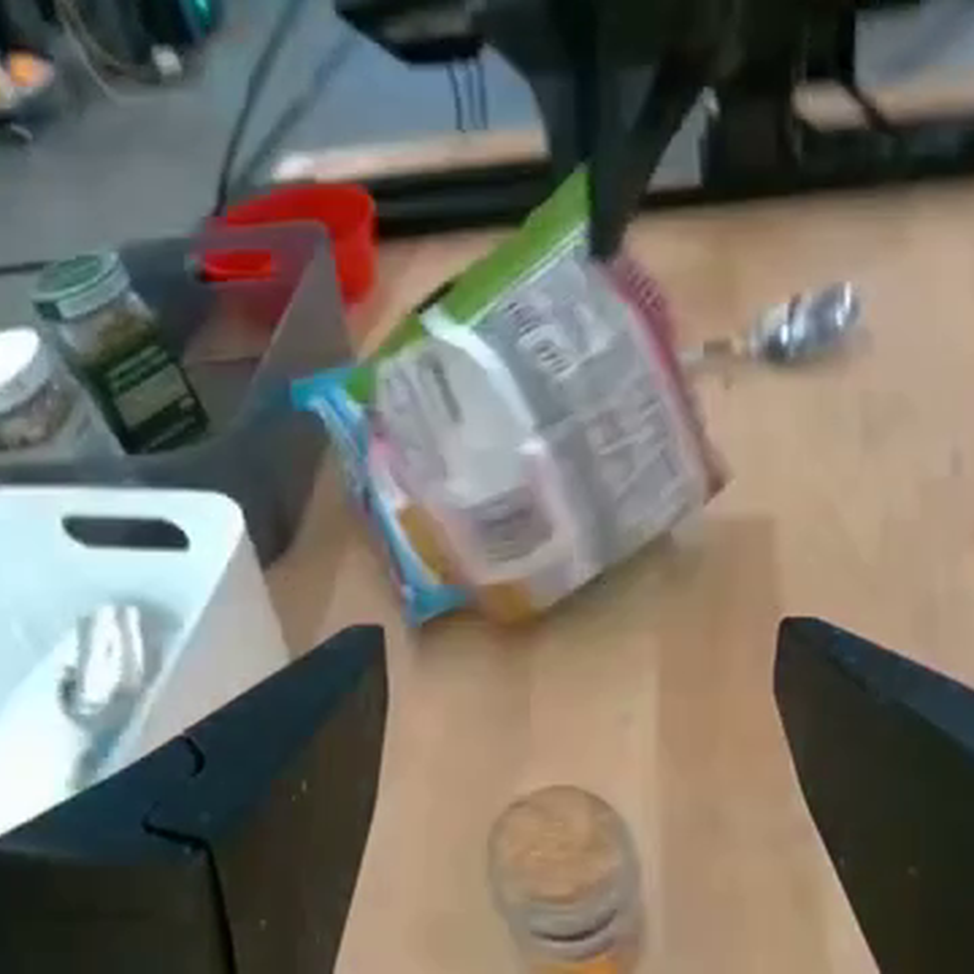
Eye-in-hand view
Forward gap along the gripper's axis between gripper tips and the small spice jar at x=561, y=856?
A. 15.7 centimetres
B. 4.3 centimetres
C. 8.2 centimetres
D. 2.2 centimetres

C

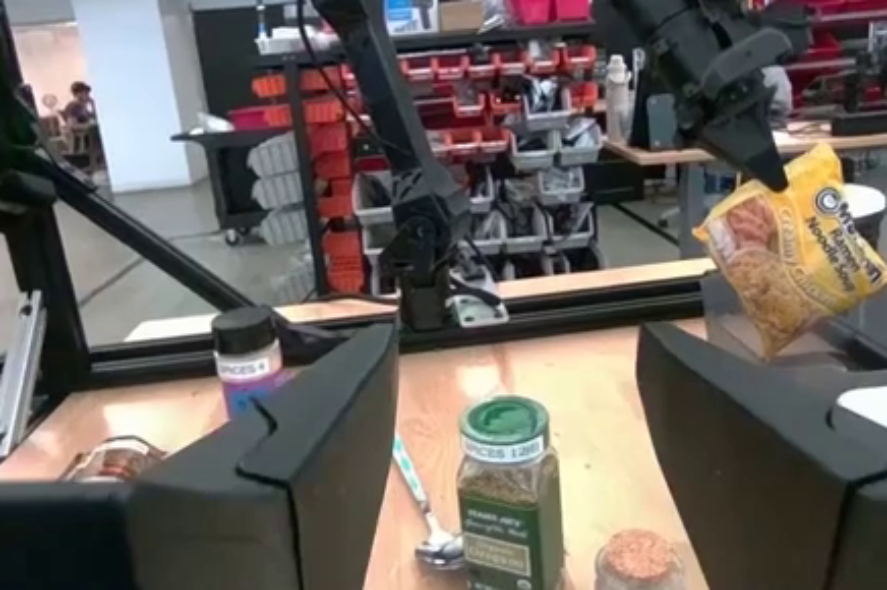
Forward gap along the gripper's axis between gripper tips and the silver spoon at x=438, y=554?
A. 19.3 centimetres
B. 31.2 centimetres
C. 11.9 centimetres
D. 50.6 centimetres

A

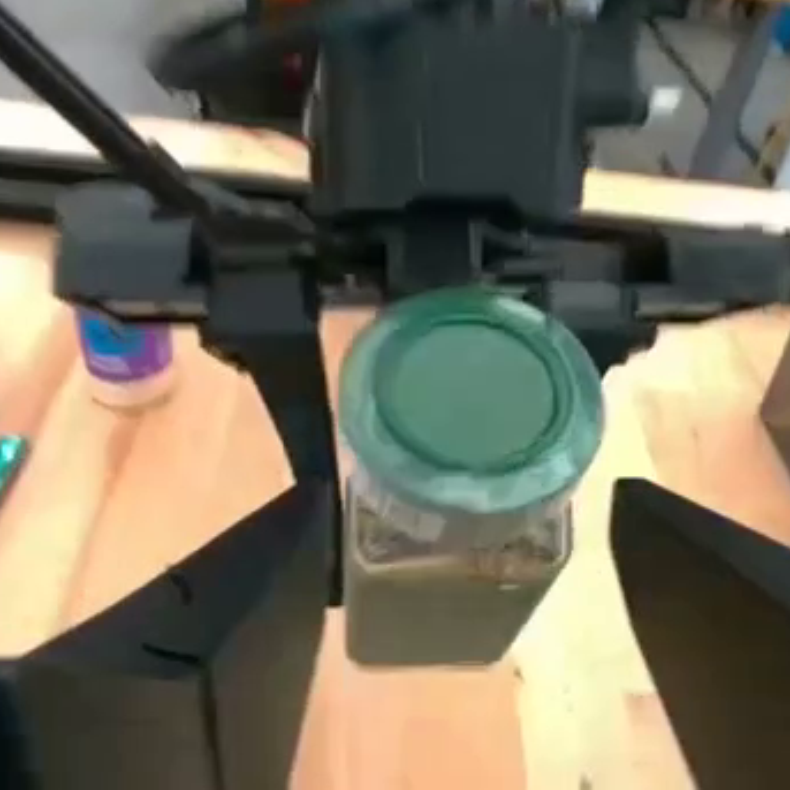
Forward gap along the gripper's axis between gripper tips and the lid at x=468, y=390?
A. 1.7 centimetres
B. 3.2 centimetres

A

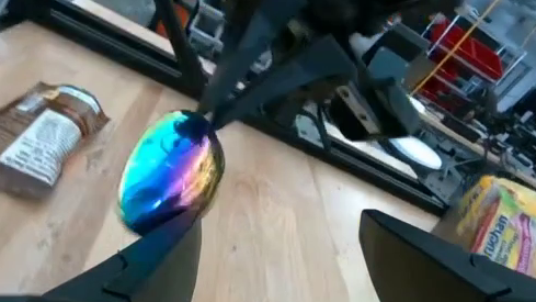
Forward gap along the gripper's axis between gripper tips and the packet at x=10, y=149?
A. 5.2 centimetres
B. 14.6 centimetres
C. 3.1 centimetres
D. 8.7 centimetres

B

